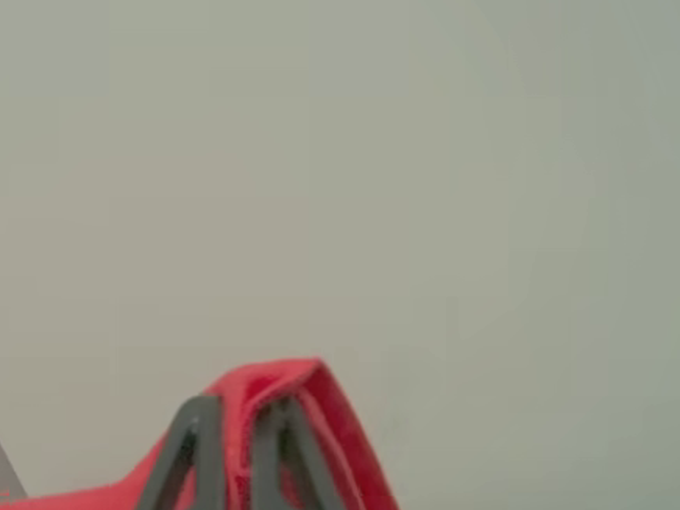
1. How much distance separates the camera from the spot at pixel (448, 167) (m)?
Approximately 0.441 metres.
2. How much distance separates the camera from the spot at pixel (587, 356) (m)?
Approximately 0.472 metres.
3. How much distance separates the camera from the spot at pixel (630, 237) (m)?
Approximately 0.460 metres.
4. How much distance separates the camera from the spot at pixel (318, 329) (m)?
Approximately 0.450 metres.
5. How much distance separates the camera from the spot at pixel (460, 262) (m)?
Approximately 0.452 metres.
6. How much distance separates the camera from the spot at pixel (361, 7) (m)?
Approximately 0.418 metres.
